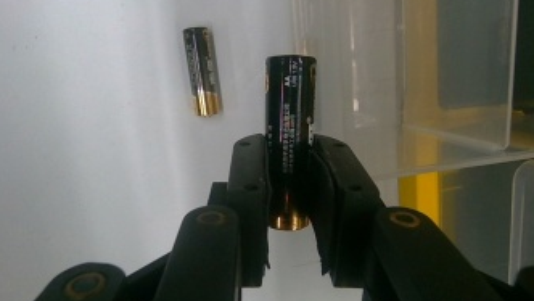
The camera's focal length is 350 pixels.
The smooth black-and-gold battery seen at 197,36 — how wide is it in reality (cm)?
Approx. 1.5 centimetres.

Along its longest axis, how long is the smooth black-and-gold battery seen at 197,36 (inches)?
Approx. 1.9 inches.

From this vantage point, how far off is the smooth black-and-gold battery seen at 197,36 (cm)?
Approx. 19.1 centimetres.

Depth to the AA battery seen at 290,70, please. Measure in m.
Approx. 0.104 metres.

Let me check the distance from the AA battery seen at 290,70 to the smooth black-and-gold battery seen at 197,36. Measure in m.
Approx. 0.105 metres.

